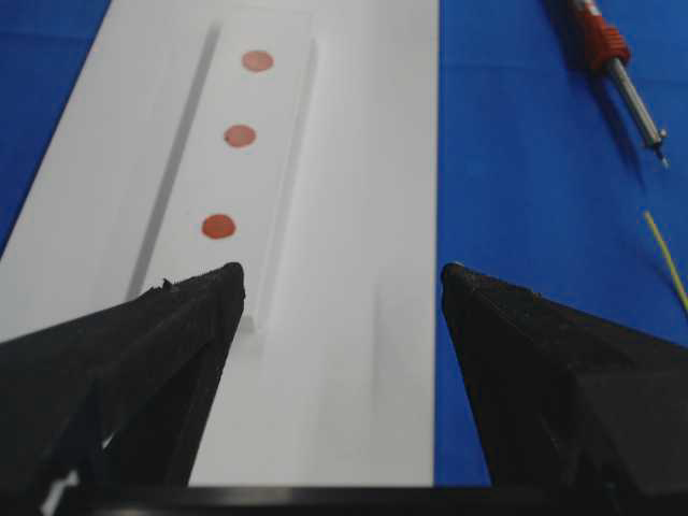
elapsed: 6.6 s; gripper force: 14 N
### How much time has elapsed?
6.6 s

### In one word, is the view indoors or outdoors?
Indoors

### Give me the depth of the surface at [458, 391].
340 millimetres

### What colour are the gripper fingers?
Black

### distance from camera to the surface at [28, 89]?
434 millimetres

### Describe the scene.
Two dark gripper fingers reach in over a white surface with blue areas on either side. A pale strip with three reddish dots lies on the left. On the right are a tool with a red-orange handle and metal tip, and a thin yellow stick-like object.

### When you look at this photo, can you tell me which of the two, the spot at [612, 54] or the surface at [426, 311], is positioned farther away from the camera that took it?
the spot at [612, 54]

### From the camera's point of view, is the surface at [290, 178] more than 860 millimetres away? Write 1 for yes and 0 for no.
0

